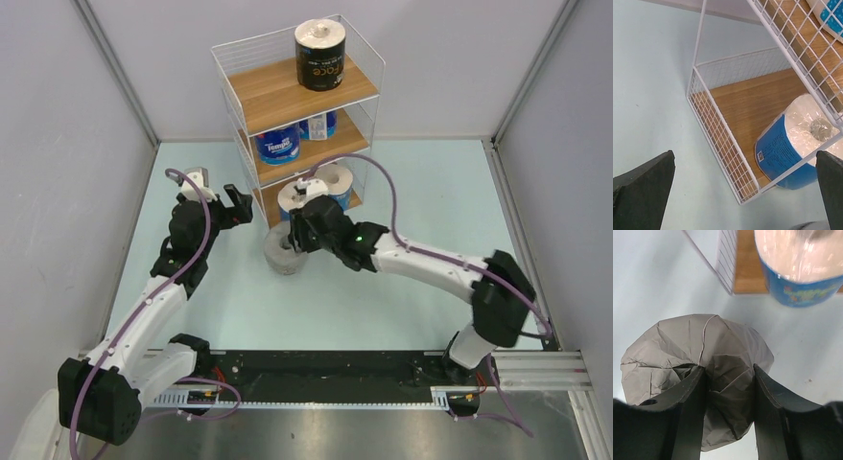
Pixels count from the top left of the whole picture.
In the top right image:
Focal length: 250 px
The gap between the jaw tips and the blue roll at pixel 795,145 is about 0.156 m.
